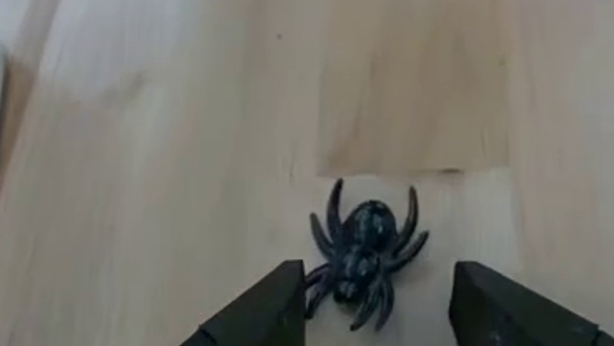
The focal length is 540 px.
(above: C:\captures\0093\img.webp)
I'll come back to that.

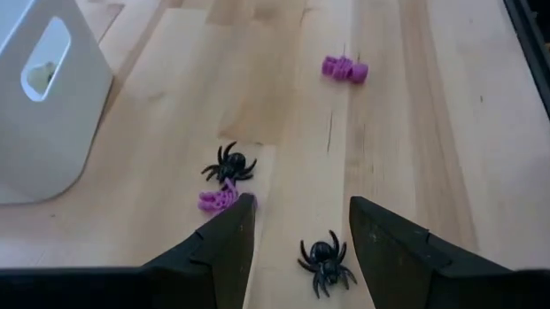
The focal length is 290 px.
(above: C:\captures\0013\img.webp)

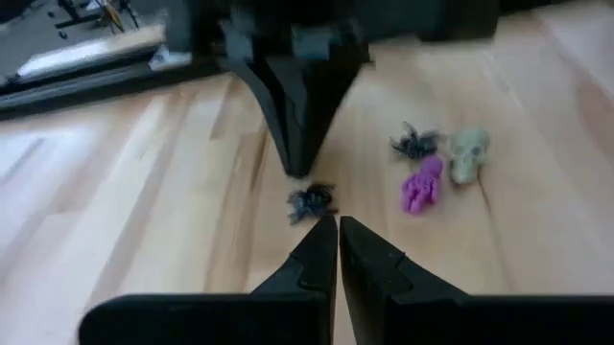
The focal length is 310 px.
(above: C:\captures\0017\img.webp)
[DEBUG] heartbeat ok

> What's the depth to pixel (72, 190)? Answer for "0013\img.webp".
7.2 inches.
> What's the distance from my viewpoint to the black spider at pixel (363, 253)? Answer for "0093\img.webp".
4.4 inches.
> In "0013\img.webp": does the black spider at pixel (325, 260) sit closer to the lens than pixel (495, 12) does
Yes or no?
Yes.
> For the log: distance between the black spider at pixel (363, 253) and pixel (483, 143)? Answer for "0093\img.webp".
1.5 inches.
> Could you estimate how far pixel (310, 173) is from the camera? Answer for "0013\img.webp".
7.2 inches.
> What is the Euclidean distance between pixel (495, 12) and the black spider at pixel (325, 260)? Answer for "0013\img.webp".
10.9 inches.
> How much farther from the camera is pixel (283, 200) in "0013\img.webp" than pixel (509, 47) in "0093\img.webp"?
1.8 inches.
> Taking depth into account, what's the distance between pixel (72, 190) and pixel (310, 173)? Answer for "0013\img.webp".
6.0 inches.
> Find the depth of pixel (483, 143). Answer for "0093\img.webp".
4.7 inches.
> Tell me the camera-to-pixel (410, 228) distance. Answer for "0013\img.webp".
3.0 inches.
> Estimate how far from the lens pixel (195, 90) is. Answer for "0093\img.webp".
5.8 inches.
